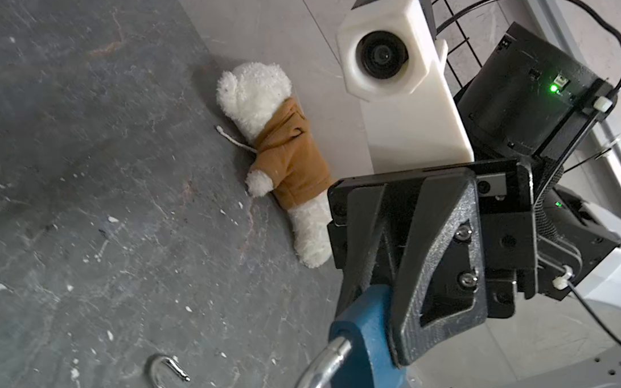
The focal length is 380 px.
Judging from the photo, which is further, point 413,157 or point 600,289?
point 600,289

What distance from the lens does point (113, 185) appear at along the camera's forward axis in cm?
37.2

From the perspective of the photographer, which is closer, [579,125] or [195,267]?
[579,125]

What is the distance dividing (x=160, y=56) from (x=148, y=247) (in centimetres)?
30.3

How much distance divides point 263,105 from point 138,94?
0.186 m

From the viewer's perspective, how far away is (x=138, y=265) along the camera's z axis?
1.141 ft

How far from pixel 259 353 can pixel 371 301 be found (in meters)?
0.336

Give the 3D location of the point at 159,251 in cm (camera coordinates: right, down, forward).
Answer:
(-15.0, 5.4, 37.8)

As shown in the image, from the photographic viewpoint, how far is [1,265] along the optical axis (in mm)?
258

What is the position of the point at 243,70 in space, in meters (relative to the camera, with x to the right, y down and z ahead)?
(-0.102, -0.176, 0.607)

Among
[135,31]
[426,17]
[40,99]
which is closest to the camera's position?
[426,17]

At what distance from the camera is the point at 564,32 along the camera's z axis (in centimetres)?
57.0

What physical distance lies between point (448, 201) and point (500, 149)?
10.2cm

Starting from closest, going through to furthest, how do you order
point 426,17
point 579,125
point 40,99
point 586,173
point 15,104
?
point 426,17
point 579,125
point 15,104
point 40,99
point 586,173

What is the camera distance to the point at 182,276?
15.17 inches

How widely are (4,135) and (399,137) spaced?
1.012 ft

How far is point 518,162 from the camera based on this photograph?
172mm

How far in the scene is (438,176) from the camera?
17.2 centimetres

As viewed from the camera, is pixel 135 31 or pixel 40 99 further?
pixel 135 31

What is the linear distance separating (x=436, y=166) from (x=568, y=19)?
0.558 metres

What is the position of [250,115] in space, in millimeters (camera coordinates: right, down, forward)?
(-92, -110, 597)

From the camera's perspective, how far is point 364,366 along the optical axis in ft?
0.353

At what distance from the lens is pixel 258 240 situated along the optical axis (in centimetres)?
53.4
